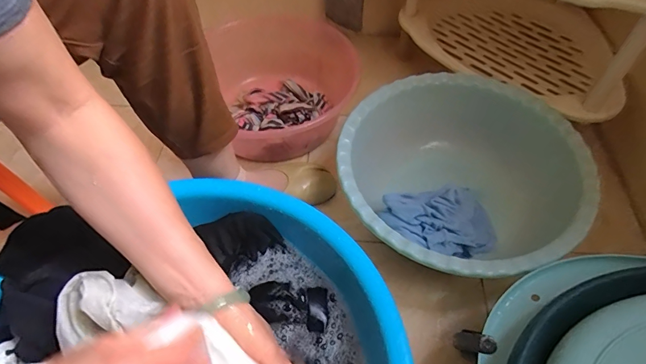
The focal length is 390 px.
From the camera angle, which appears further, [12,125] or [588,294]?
[588,294]

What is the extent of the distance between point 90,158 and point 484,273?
0.452 metres

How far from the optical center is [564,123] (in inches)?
25.21

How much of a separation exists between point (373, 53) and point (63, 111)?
0.808 metres

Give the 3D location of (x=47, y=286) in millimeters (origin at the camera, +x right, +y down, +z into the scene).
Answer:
(-290, 110, 414)

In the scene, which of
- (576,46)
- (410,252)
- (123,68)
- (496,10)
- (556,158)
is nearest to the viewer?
(123,68)

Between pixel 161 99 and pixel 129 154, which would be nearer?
pixel 129 154

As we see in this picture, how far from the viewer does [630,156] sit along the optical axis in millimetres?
775

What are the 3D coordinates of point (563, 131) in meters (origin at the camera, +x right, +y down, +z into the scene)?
(0.386, -0.081, 0.632)

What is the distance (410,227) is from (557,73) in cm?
48.6

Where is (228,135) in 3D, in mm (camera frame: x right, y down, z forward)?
(-129, -64, 539)

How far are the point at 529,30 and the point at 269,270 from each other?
0.782 m

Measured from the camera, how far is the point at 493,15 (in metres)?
0.908

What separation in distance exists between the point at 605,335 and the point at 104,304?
0.461 metres

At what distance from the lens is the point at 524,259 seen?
0.506 m

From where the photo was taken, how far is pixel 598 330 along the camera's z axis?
1.215ft

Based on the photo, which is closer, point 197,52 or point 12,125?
point 12,125

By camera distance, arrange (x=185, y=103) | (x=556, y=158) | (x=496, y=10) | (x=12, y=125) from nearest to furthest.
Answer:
(x=12, y=125) < (x=185, y=103) < (x=556, y=158) < (x=496, y=10)

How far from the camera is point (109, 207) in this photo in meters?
0.343

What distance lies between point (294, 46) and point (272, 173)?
0.361 m

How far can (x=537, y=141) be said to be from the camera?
64.4cm

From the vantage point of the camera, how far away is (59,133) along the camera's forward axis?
321 mm

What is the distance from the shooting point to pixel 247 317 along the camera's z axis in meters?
0.371
